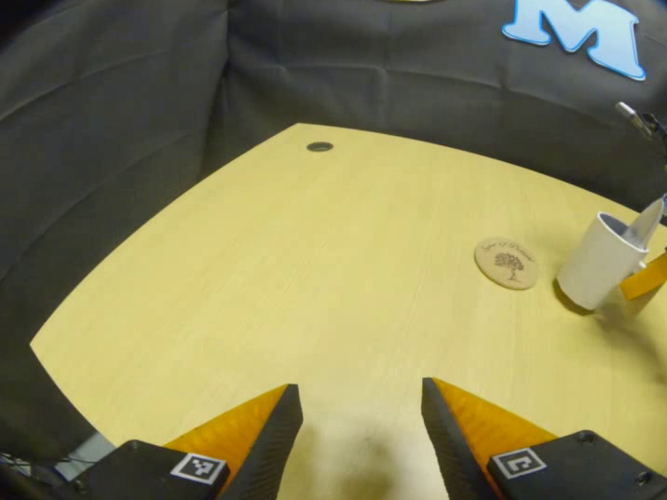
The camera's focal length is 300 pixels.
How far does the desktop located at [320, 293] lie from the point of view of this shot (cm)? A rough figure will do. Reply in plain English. The depth is 35 cm.
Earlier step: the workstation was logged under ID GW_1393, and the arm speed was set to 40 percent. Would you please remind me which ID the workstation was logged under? The workstation was logged under ID GW_1393.
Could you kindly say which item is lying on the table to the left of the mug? A round wooden coaster
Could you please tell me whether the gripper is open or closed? The gripper is open.
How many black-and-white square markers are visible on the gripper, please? Two markers
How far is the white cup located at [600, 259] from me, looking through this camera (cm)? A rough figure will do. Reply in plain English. Somewhere near 26 cm.
